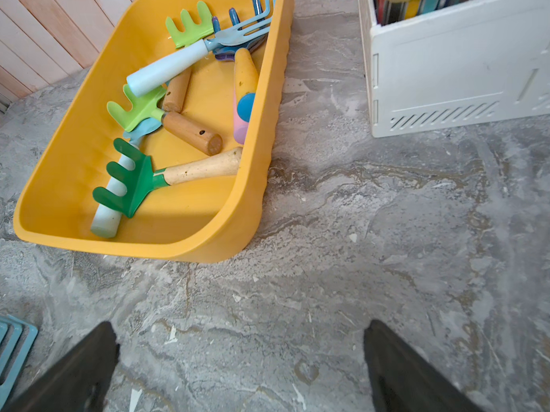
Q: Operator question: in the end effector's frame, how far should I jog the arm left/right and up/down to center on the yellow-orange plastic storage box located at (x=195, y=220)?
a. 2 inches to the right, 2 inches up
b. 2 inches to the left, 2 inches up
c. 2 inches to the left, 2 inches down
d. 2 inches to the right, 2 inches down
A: c.
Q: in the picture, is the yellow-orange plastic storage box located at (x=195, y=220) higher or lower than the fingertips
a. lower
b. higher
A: b.
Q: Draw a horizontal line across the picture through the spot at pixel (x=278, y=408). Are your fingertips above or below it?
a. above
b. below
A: a.
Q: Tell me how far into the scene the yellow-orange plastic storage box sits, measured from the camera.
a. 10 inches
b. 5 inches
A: a.
